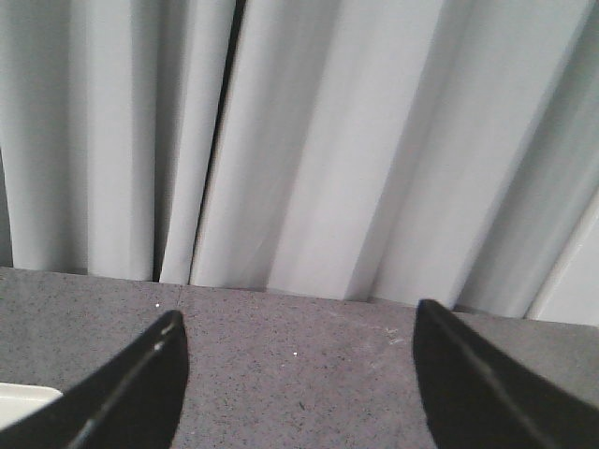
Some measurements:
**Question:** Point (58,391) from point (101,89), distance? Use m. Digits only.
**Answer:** 0.329

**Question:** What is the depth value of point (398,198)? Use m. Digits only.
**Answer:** 0.654

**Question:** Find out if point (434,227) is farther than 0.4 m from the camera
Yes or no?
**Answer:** Yes

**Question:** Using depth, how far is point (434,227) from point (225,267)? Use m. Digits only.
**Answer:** 0.313

